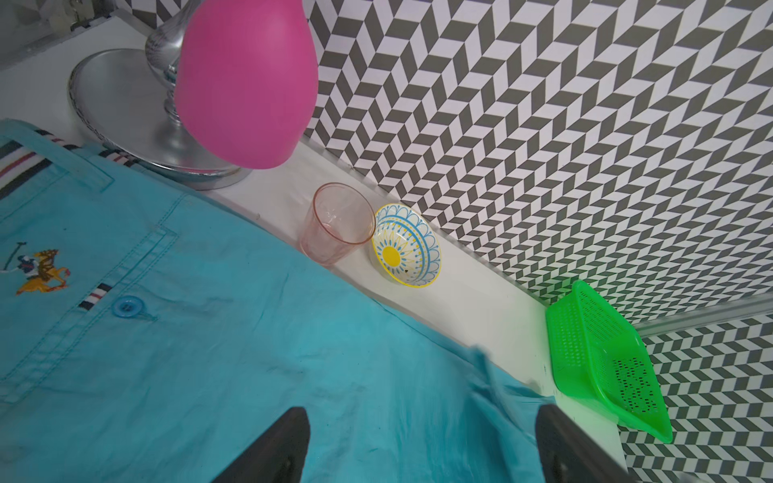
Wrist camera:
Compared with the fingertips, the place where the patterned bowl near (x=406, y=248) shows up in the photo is higher.
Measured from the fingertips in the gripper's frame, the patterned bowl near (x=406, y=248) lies 0.01 m to the right, 0.11 m down and 0.35 m forward.
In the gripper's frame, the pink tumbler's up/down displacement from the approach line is 0.10 m up.
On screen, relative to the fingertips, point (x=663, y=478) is lower.
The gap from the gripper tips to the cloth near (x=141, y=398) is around 0.25 m.
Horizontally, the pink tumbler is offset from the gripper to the left.
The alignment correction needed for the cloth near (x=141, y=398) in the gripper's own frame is 0.21 m to the left and 0.11 m down.
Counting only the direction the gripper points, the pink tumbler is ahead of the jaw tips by 0.14 m.
